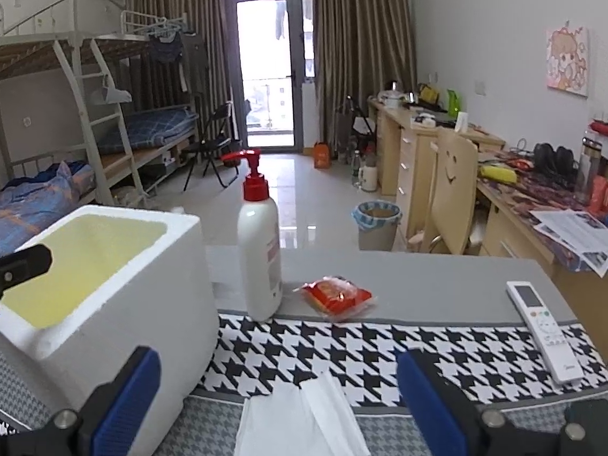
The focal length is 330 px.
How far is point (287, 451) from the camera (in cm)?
23.9
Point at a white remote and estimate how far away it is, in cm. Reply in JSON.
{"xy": [541, 325], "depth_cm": 31.4}
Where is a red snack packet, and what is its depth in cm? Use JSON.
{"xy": [336, 296], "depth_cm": 39.0}
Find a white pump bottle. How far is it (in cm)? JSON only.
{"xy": [258, 250], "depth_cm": 34.2}
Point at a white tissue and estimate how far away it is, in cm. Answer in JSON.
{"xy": [295, 443], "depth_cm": 24.5}
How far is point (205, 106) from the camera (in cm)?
346.1
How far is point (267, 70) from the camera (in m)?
3.393
